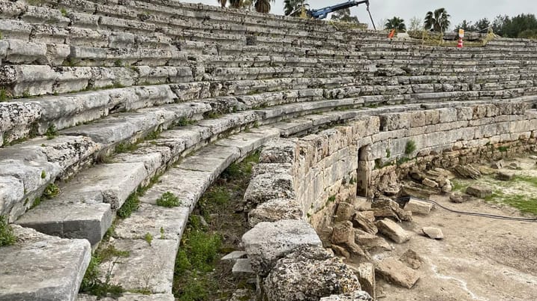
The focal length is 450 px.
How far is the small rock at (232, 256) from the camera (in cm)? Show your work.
Edge pixels: (221, 260), (245, 252)
Actual size ≈ 21.3 cm
Size in the image = √((245 − 221)² + (260 − 252)²) = 25 px
Depth = focal length × actual size / size in the image = 450 × 21.3 / 25 = 383.4 cm
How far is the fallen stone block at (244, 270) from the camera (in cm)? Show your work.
Edge pixels: (231, 272), (254, 272)
Actual size ≈ 17.9 cm
Size in the image = 254 − 231 = 23 px
Depth = focal length × actual size / size in the image = 450 × 17.9 / 23 = 350.2 cm
